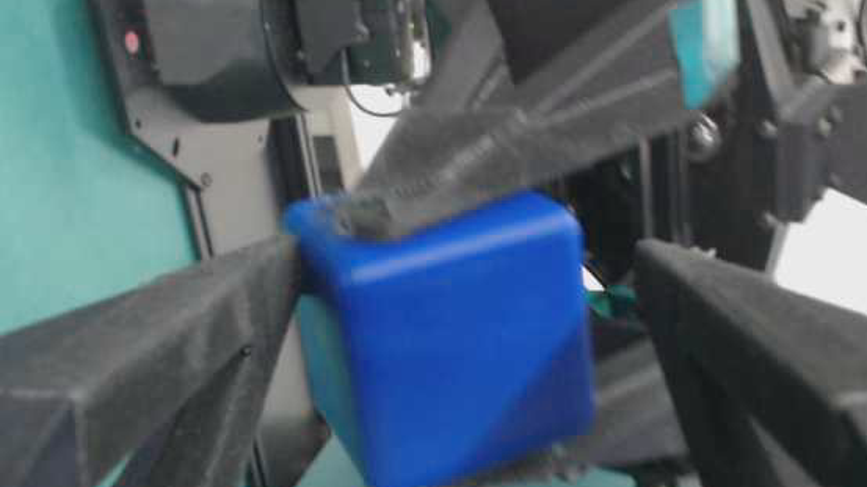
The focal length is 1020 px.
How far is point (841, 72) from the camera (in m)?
0.284
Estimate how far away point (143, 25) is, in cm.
54.3
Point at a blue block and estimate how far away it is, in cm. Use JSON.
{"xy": [461, 373], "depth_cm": 15.7}
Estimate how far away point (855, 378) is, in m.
0.093
